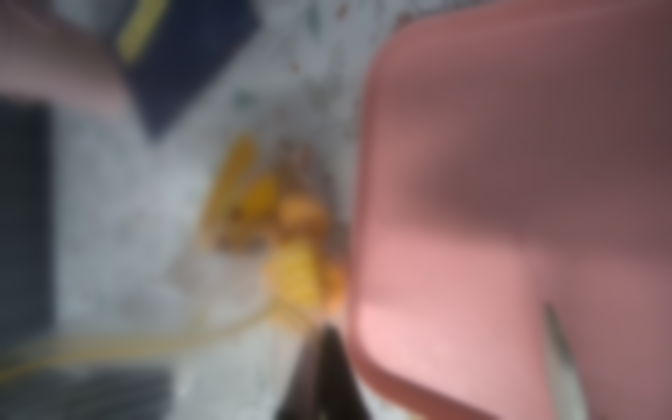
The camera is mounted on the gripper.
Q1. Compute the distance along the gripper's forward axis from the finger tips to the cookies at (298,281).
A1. 2.0 inches.

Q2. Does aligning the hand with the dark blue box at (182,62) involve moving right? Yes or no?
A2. No.

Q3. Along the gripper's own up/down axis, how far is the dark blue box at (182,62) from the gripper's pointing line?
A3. 4.0 inches up.

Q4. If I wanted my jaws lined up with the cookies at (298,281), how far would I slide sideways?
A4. 0.7 inches to the left.

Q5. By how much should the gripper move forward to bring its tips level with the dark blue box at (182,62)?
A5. 8.0 inches.

